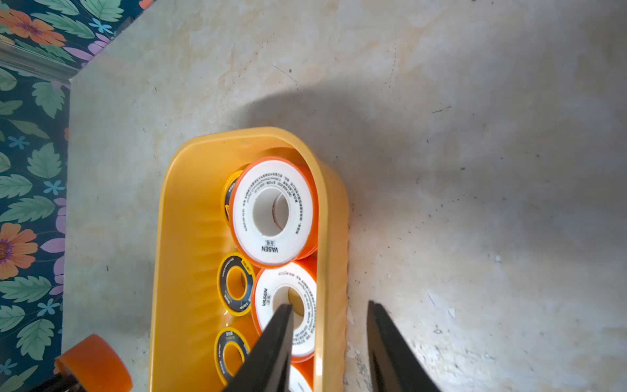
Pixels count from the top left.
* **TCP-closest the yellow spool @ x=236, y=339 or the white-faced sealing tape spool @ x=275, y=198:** The white-faced sealing tape spool
